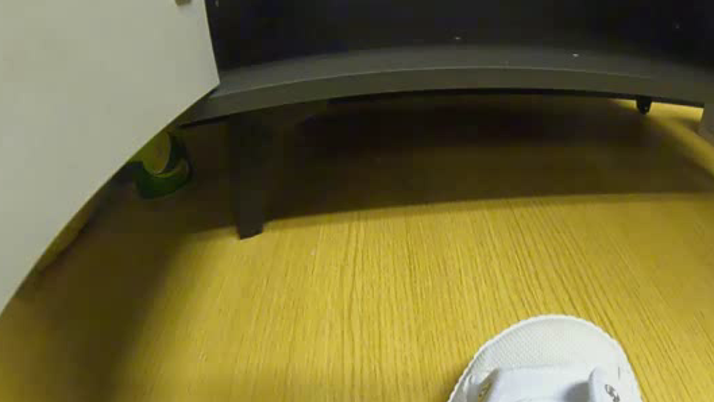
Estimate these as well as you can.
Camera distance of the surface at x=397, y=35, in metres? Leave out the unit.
0.335
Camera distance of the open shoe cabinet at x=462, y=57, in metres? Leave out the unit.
0.244
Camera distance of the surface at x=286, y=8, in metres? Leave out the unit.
0.423
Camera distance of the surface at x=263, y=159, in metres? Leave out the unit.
0.295
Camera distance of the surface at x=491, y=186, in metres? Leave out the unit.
0.328
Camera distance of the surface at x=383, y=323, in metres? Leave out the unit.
0.222
